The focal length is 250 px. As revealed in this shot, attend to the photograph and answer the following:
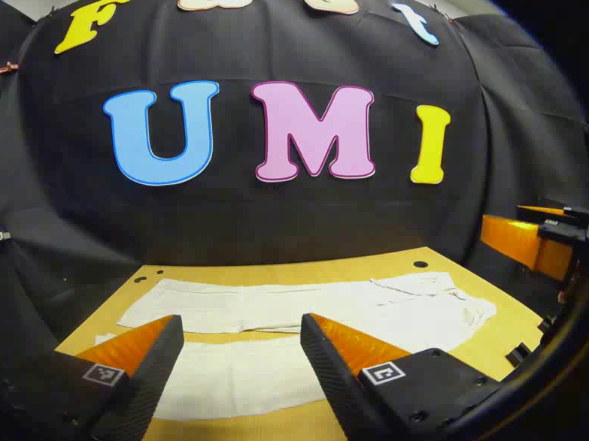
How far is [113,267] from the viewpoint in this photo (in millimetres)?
656

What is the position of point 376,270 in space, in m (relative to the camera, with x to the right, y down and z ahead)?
(0.263, 0.175, 0.717)

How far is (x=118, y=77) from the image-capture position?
1.341ft

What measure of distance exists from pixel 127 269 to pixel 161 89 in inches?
27.21

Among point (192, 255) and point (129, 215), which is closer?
point (129, 215)

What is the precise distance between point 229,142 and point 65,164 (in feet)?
1.711

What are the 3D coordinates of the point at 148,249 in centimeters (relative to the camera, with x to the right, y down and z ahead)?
(-46.2, 11.4, 66.5)

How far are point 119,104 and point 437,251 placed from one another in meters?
1.214

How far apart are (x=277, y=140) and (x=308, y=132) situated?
0.269 ft

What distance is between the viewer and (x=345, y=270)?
0.731 m

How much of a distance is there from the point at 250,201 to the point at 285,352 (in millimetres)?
434

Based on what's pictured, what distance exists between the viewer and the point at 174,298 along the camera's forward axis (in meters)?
0.543

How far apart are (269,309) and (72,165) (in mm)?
727

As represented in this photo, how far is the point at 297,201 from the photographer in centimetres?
66.0

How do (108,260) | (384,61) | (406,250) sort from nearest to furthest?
(384,61) → (108,260) → (406,250)

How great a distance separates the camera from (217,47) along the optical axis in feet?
1.470

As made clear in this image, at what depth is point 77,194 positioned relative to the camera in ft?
1.661

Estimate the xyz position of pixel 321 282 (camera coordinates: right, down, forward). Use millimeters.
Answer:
(81, 198, 656)

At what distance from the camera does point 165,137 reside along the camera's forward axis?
51.2cm

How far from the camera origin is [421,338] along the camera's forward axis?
15.57 inches

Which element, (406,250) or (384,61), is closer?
(384,61)

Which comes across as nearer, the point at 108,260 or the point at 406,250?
the point at 108,260

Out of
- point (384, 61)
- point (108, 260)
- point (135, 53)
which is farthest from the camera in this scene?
point (108, 260)
